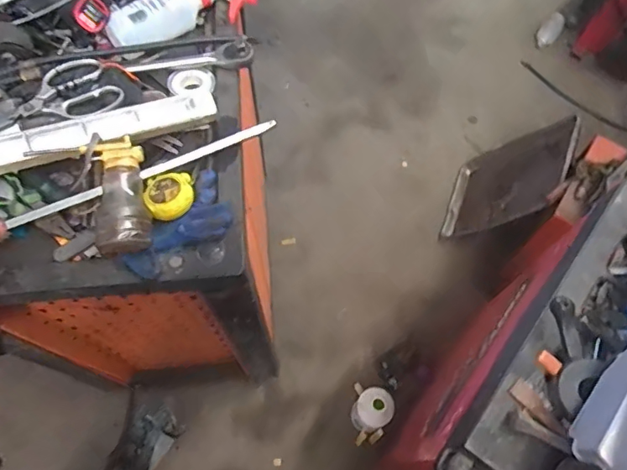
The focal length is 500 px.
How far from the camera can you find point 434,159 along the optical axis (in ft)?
6.251

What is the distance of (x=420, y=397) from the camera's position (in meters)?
1.525

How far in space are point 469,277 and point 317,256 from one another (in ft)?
1.706

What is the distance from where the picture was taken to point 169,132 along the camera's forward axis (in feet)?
2.425

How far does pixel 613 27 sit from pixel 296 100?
1.267 m

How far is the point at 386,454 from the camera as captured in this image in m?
1.459

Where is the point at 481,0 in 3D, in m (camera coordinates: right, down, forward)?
(0.744, -1.040, 2.235)

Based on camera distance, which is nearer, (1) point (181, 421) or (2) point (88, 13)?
(2) point (88, 13)

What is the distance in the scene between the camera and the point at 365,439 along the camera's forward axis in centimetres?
147.6

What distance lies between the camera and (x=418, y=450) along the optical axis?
56.26 inches

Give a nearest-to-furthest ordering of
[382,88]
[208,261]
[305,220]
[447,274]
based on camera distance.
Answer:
1. [208,261]
2. [447,274]
3. [305,220]
4. [382,88]

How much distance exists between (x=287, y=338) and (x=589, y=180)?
1.006m

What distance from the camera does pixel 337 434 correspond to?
1.473 meters

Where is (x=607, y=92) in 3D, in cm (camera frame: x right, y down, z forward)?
(113.9, -55.2, 195.5)

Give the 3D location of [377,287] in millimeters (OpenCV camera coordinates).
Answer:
(219, 180, 1729)

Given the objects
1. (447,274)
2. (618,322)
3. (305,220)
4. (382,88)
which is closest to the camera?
(618,322)

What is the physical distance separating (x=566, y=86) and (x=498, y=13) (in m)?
0.482

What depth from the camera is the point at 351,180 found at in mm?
1880

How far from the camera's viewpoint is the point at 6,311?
30.71 inches

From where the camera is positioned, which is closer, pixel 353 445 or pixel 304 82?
pixel 353 445

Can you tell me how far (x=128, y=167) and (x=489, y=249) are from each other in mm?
1248

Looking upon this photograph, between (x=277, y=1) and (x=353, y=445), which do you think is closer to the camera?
(x=353, y=445)

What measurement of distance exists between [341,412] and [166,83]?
3.557 ft
